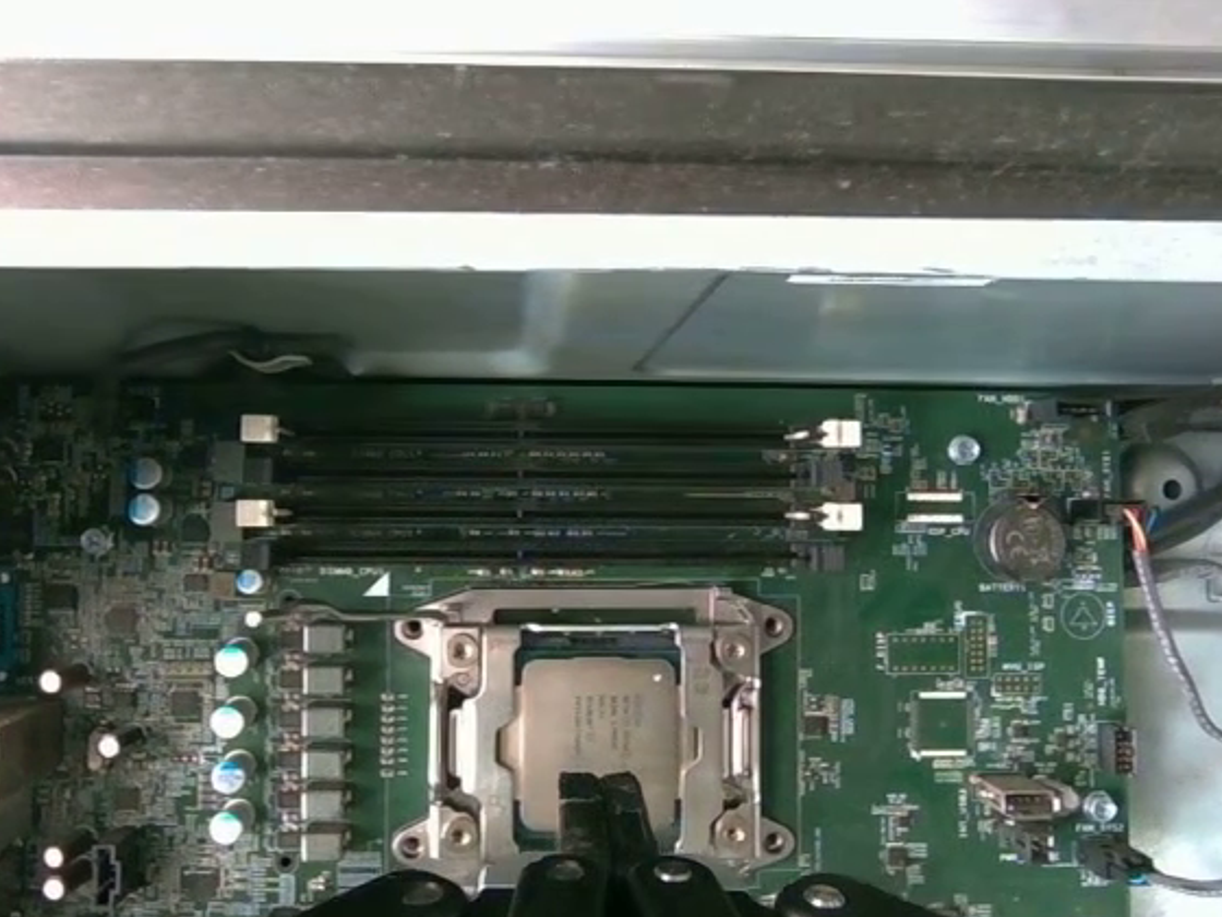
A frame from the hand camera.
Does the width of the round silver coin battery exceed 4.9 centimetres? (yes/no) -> No
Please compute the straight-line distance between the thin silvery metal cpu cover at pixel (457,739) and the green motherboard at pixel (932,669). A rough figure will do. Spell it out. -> Thirteen centimetres
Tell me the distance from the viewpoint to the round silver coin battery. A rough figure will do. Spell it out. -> Twenty-two centimetres
